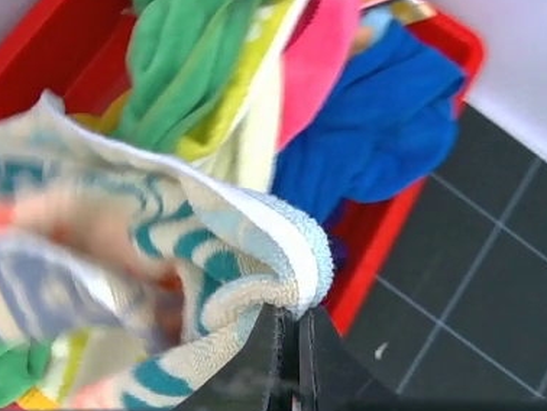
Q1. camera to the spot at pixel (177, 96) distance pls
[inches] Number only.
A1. 13.1

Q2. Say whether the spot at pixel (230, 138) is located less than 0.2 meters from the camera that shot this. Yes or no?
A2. No

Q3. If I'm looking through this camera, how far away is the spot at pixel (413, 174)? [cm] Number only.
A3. 39.6

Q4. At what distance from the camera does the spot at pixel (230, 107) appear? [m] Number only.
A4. 0.339

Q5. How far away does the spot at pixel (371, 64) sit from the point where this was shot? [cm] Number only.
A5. 40.3

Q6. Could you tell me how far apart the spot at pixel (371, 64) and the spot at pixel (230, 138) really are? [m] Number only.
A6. 0.123

